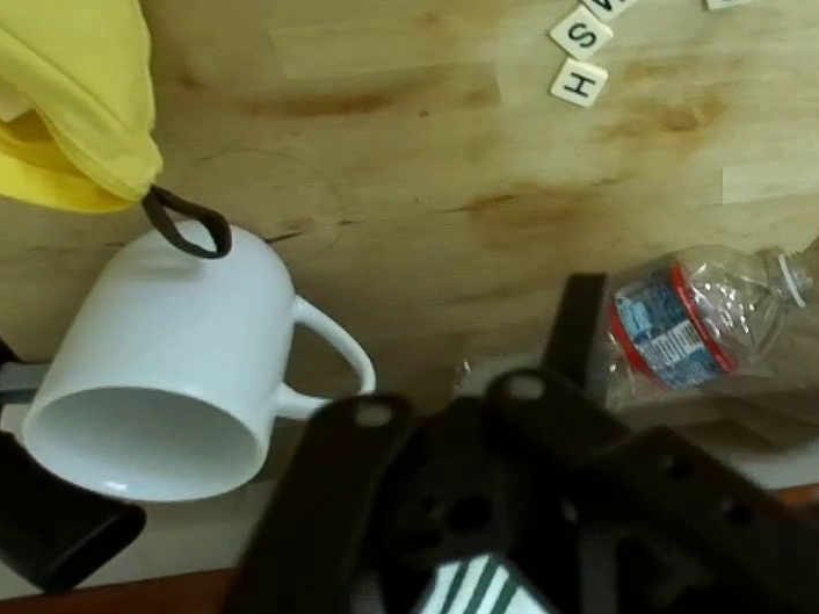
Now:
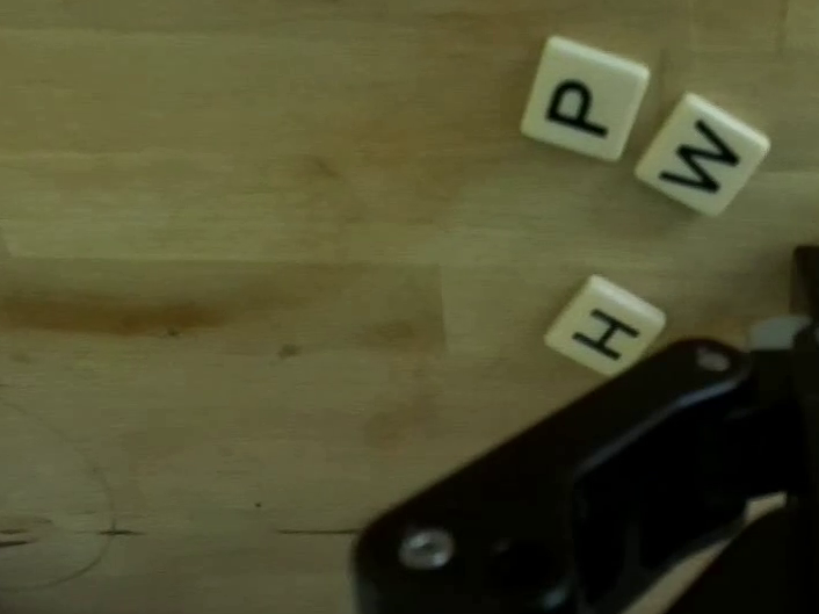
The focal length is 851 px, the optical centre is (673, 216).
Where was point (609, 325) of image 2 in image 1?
[580, 80]
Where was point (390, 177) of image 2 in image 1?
[463, 19]
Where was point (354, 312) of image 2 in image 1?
[453, 89]
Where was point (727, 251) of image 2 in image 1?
[631, 35]
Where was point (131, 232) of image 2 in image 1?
[344, 61]
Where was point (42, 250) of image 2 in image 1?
[302, 75]
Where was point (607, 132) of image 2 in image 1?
out of view
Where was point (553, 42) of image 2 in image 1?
out of view
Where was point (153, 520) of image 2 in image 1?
[363, 213]
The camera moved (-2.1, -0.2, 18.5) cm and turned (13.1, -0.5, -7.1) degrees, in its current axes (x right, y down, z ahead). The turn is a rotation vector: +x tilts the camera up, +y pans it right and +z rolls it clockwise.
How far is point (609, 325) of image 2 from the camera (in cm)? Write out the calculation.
In image 1: (580, 80)
Lens distortion: small
Corrected for the turn = (580, 80) rotated by (-13.1, 0.5, 7.1) degrees = (594, 265)
Disparity in y = 265 - 325 = -60 px
Pixels from centre = 265 - 216 = 49 px
Depth = (focal length * move down - pixels from centre * move ahead) / disparity = (851 * (-0.2) - 49 * 18.5) / (-60) = (-170.2 - 906.5) / (-60) = -1076.7 / (-60) = 17.9 cm
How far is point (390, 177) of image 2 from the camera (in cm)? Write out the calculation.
In image 1: (463, 19)
Lens distortion: small
Corrected for the turn = (463, 19) rotated by (-13.1, 0.5, 7.1) degrees = (490, 194)
Disparity in x = 490 - 390 = 100 px
Pixels from centre = 490 - 673 = -183 px
Depth = (focal length * move right - pixels from centre * move ahead) / disparity = (851 * (-2.1) - (-183) * 18.5) / 100 = (-1787.1 - (-3385.5)) / 100 = 1598.4 / 100 = 16.0 cm
